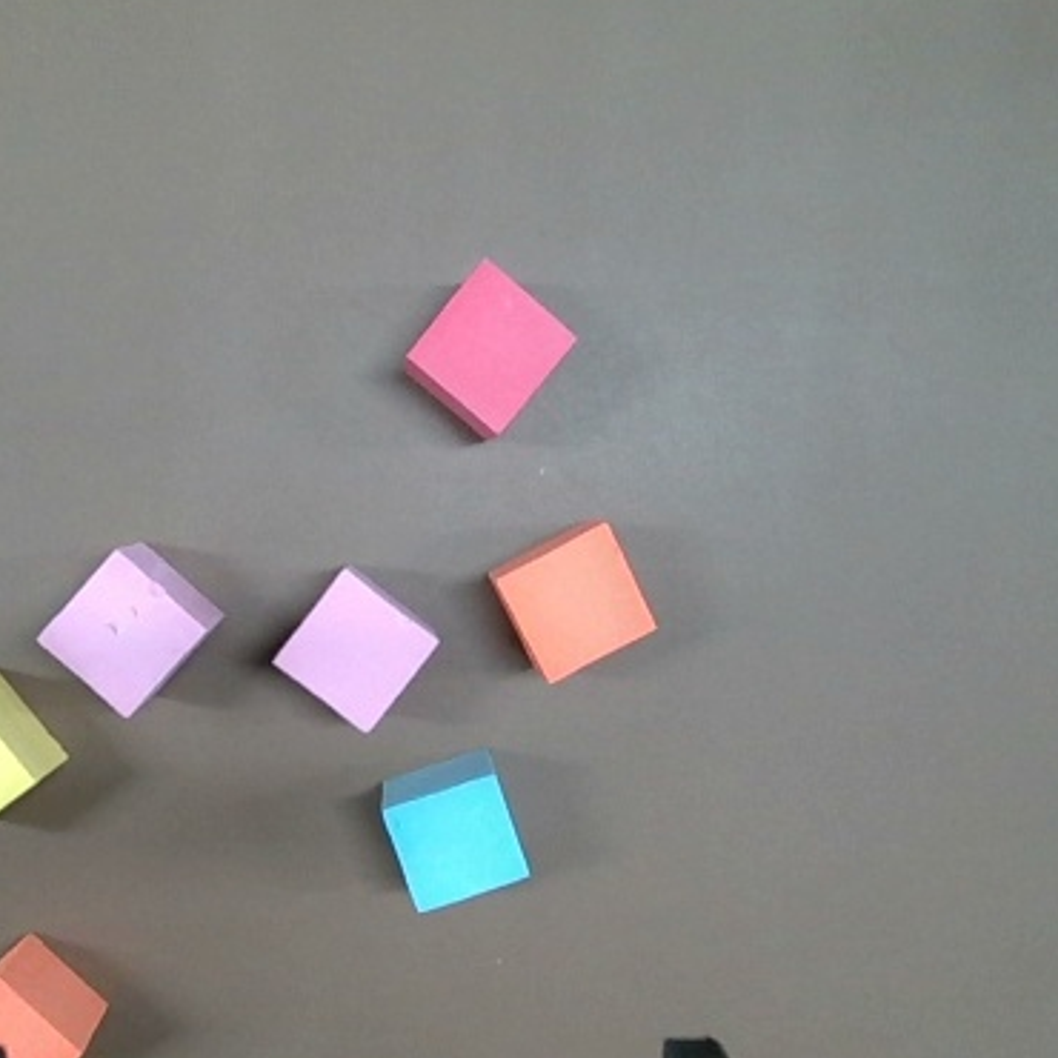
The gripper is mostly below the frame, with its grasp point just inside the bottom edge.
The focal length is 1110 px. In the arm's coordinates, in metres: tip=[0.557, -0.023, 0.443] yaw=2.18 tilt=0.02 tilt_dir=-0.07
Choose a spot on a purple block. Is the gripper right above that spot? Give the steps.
Purple block: at (358, 647)
Where the gripper would land: (391, 674)
Offset right in the image: about -0.016 m
Offset up in the image: about 0.014 m
Image right, in the arm's axes = (cos(yaw), sin(yaw)) = (cos(2.18), sin(2.18)) = (-0.572, 0.820)
Image up, in the arm's axes = (-sin(yaw), cos(yaw)) = (-0.820, -0.572)
Move = offset right * image right + offset up * image up = -0.016 * (-0.572, 0.820) + 0.014 * (-0.820, -0.572) = (-0.002, -0.021) m
Target = tip + move = (0.557, -0.023) + (-0.002, -0.021) = (0.555, -0.044) m
Distance to move = sqrt((-0.002)^2 + (-0.021)^2) = 0.021 m
Lined up (within 0.02 m)? 0.021 >= 0.02, so no
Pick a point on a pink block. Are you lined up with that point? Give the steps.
Pink block: at (493, 347)
Where the gripper would land: (391, 674)
Offset right in the image: about 0.050 m
Offset up in the image: about 0.158 m
Image right, in the arm's axes = (cos(yaw), sin(yaw)) = (cos(2.18), sin(2.18)) = (-0.572, 0.820)
Image up, in the arm's axes = (-sin(yaw), cos(yaw)) = (-0.820, -0.572)
Move = offset right * image right + offset up * image up = 0.050 * (-0.572, 0.820) + 0.158 * (-0.820, -0.572) = (-0.158, -0.049) m
Target = tip + move = (0.557, -0.023) + (-0.158, -0.049) = (0.399, -0.072) m
Distance to move = sqrt((-0.158)^2 + (-0.049)^2) = 0.165 m
Lined up (within 0.02 m)? 0.165 >= 0.02, so no
